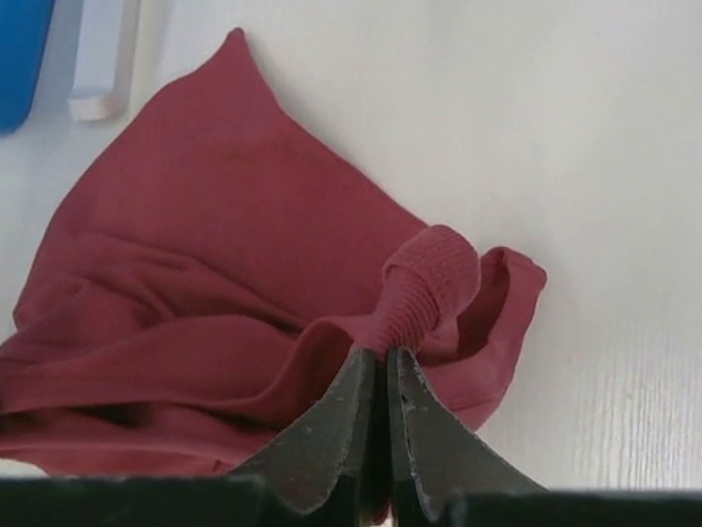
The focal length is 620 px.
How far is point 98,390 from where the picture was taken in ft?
1.070

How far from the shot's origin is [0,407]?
1.043 feet

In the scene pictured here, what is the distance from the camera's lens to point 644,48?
14.43 inches

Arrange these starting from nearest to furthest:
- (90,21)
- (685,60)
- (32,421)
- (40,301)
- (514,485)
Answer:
(514,485)
(32,421)
(685,60)
(40,301)
(90,21)

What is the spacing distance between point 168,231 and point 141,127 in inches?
2.94

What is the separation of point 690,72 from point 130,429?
375 mm

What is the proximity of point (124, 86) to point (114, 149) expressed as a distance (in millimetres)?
50

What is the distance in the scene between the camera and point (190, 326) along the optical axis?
1.175 feet

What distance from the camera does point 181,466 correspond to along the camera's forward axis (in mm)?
331

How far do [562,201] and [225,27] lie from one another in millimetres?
257

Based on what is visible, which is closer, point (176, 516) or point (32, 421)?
point (176, 516)

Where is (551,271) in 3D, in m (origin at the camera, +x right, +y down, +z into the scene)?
(0.117, 0.005, 0.353)

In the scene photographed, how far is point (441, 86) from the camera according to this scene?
0.391 meters

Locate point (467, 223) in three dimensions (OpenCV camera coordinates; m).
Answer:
(0.070, -0.024, 0.370)

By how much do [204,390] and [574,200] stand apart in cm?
23.6

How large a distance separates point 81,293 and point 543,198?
0.923 ft

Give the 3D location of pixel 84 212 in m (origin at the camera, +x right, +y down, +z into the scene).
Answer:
(-0.173, -0.033, 0.417)

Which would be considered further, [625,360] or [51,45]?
[51,45]

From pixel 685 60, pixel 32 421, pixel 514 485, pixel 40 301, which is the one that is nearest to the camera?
pixel 514 485

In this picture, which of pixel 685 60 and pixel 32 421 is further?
pixel 685 60

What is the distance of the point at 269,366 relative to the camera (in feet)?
1.128

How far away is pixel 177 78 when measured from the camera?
436 millimetres

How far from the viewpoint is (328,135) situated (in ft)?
1.320
